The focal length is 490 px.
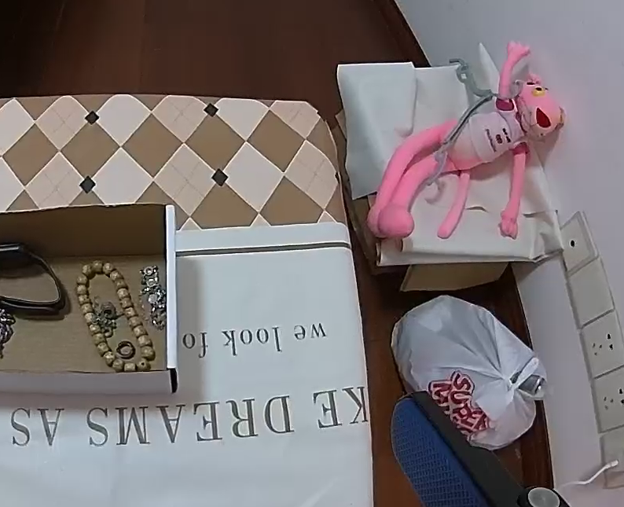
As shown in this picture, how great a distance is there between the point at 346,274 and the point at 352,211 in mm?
514

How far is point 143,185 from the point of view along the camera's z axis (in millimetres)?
409

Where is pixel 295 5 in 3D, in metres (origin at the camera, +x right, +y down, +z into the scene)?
(-0.016, -0.752, 1.351)

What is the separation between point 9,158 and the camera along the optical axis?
0.389 metres

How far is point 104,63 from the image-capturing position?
1.076 meters

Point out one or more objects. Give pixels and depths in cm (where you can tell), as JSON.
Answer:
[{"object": "white plastic bag", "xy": [468, 371], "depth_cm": 71.8}, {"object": "pink plush toy", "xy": [468, 149], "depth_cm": 81.9}, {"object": "box", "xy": [48, 373], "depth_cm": 25.2}, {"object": "table", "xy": [68, 453], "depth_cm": 29.2}, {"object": "black band", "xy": [20, 281]}]

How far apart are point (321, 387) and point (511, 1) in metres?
0.852

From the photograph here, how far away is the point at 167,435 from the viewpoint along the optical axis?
318mm

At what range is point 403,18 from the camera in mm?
1292

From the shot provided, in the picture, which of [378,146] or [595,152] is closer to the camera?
[595,152]

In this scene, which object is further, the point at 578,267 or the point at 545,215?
the point at 545,215

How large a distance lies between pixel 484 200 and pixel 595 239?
0.223 metres

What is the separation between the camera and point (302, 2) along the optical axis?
1367 mm

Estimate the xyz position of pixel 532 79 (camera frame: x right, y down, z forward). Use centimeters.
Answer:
(39.8, -28.9, 74.3)

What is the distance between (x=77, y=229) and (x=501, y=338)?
26.10 inches

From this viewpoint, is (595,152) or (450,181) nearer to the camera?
(595,152)

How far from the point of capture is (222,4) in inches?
50.65

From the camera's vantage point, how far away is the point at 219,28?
122.4 centimetres
